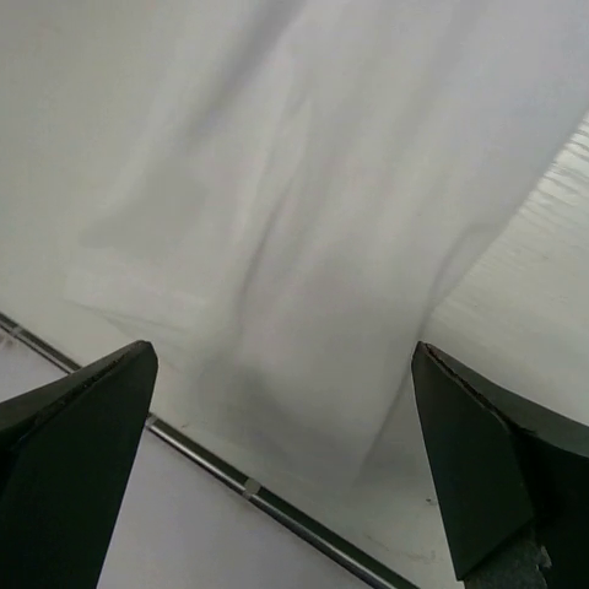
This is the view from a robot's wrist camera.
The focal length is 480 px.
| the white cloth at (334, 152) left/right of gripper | Right |
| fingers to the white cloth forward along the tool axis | 0.099 metres |
